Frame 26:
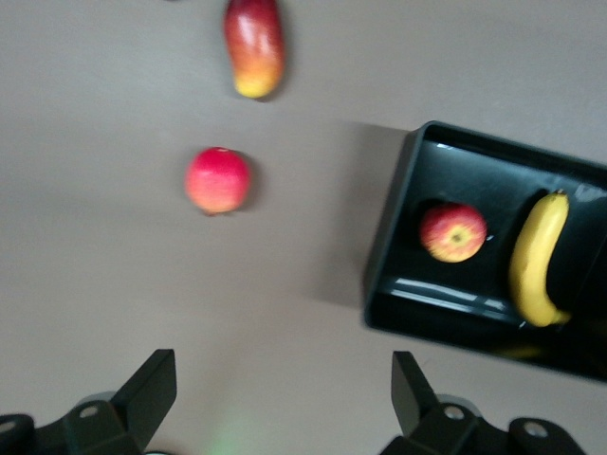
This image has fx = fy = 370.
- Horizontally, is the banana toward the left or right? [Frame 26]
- Right
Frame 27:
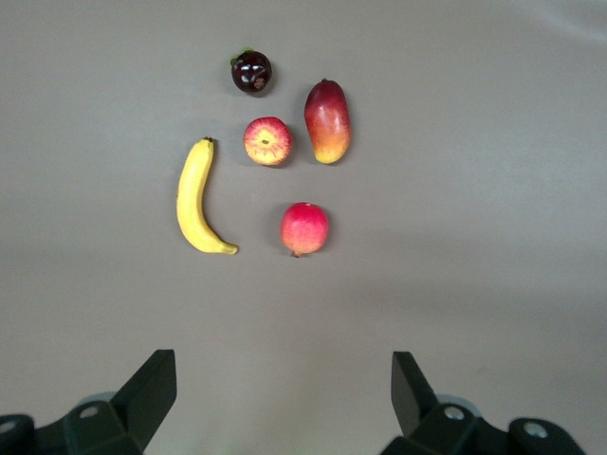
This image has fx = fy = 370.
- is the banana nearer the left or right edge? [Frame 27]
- Left
